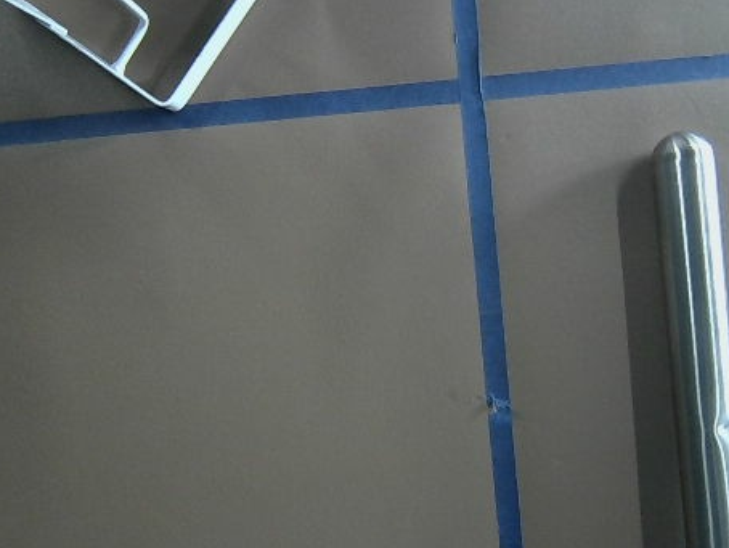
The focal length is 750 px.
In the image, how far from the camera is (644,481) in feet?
1.019

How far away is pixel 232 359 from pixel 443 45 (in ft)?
0.520

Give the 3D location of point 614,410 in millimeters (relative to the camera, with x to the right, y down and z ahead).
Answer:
(106, 58, 310)

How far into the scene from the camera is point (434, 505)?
1.044 ft

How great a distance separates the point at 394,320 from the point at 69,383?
14.1 cm

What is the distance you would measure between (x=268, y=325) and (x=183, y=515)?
0.090 meters

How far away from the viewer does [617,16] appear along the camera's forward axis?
0.303 metres

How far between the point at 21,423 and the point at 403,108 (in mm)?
211

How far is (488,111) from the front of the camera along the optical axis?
1.013 ft

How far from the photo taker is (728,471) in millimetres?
288

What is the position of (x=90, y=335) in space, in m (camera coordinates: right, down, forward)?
(-0.116, 0.026, 0.326)

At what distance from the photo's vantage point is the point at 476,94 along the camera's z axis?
0.309m

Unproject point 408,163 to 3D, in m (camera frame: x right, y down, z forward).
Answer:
(0.019, -0.046, 0.313)

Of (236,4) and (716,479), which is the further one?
(236,4)

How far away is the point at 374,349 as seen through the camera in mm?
317

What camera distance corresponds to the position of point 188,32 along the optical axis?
1.037 ft

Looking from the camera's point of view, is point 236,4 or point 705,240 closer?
point 705,240

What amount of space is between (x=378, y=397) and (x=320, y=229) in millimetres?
76

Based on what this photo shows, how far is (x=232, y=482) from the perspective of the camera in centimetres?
32.5

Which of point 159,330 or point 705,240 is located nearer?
point 705,240

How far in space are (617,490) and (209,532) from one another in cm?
17.6
